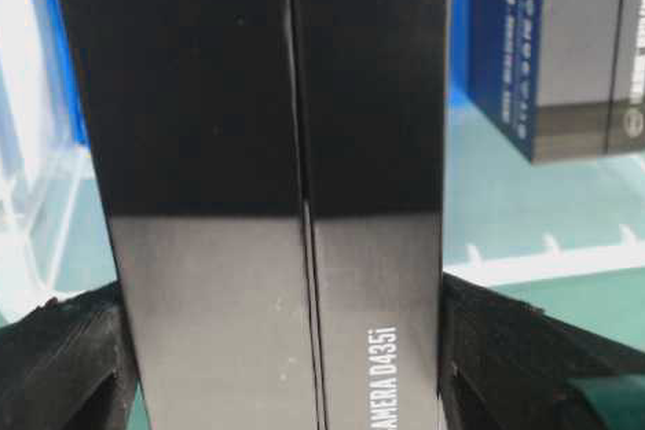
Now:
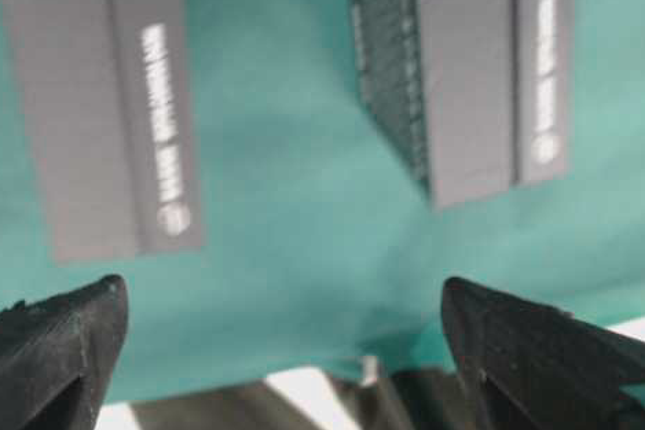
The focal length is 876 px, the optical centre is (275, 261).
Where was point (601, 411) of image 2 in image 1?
on the gripper
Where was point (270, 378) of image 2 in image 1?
out of view
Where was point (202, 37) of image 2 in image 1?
hidden
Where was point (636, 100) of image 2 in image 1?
hidden
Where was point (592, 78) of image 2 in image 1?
hidden
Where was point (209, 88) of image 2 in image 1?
hidden
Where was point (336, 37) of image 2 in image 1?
hidden
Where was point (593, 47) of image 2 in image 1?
hidden
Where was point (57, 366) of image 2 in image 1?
on the gripper
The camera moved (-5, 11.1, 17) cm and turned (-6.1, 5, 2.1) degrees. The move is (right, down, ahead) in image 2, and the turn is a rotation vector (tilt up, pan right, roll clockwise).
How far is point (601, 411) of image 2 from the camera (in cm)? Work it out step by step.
Same point in image 1: it moves with the camera, so can't triangulate
Depth ≈ 9.6 cm
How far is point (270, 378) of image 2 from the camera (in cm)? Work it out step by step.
Same point in image 1: out of view, so can't triangulate
Depth ≈ 47.5 cm
